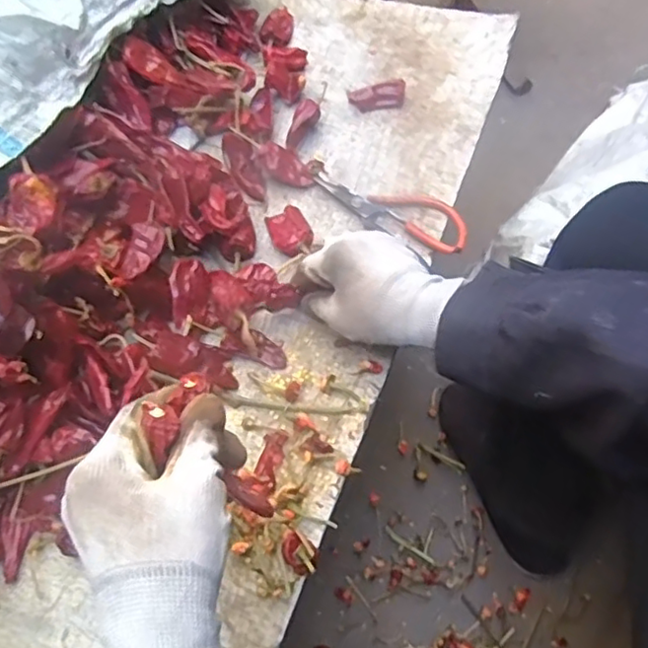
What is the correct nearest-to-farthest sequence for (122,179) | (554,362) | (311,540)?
(554,362), (311,540), (122,179)

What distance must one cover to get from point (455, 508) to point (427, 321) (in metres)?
0.411

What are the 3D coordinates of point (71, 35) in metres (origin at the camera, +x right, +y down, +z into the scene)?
(-0.217, -0.249, 0.560)

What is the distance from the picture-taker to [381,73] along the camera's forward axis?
2.270ft

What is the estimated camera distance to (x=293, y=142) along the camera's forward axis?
662mm

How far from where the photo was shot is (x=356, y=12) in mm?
729

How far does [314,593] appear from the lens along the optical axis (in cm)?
74.9

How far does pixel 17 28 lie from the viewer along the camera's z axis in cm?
51.9

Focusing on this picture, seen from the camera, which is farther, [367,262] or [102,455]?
[367,262]

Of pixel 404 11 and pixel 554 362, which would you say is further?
pixel 404 11

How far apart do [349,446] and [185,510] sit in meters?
0.235

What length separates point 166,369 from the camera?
1.700ft

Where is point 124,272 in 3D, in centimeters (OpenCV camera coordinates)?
(-16.2, -4.1, 52.3)

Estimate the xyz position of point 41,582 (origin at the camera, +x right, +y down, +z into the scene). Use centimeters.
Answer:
(-21.7, 20.0, 48.8)

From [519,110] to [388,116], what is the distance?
1.586 feet

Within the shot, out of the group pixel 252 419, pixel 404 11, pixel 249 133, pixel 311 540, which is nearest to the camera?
pixel 311 540

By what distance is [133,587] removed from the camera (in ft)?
0.905

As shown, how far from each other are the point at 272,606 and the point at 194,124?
0.471 metres

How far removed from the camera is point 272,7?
74.6cm

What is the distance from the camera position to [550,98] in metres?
1.063

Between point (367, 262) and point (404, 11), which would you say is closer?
point (367, 262)

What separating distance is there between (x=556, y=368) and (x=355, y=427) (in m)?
0.184

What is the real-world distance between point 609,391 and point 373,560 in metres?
0.479
